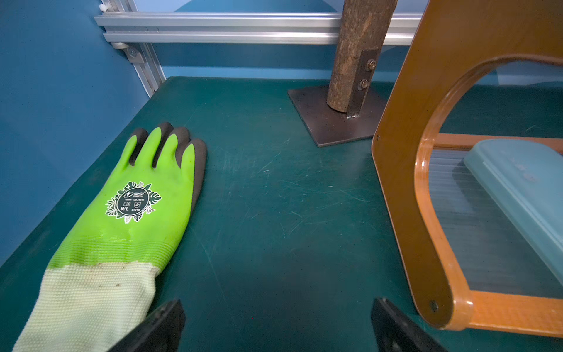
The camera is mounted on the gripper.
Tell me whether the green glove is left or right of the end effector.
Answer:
left
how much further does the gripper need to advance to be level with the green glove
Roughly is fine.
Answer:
approx. 6 centimeters
